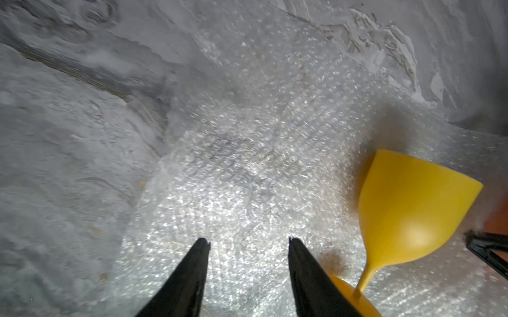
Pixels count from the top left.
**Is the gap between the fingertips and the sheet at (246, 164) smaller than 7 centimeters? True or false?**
False

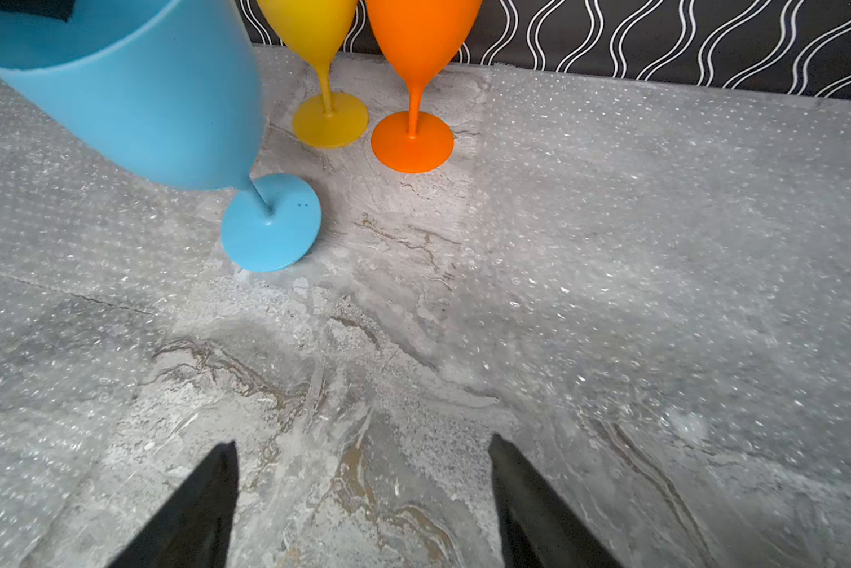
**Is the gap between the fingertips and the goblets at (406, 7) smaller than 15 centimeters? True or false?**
False

